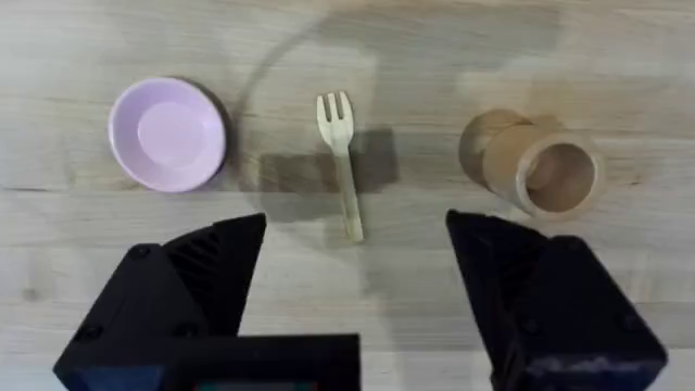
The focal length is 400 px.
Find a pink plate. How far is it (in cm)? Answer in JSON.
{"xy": [165, 120], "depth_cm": 27.8}
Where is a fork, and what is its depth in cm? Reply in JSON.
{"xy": [337, 124], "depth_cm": 28.6}
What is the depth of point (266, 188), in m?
0.297
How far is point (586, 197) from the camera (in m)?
0.250
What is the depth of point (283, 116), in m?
0.286
